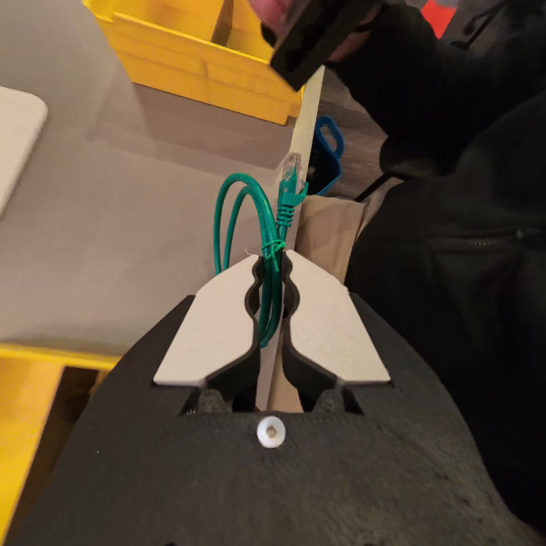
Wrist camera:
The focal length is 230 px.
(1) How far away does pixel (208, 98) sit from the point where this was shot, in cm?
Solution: About 38 cm from the camera.
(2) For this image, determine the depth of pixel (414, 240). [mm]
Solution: Depth: 254 mm.
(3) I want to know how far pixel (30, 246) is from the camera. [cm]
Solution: Approximately 31 cm.
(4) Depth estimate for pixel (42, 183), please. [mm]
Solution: Approximately 327 mm.
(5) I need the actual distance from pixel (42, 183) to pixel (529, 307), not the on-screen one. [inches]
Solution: Approximately 22 in.
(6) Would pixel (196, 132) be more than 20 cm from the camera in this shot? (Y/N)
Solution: Y
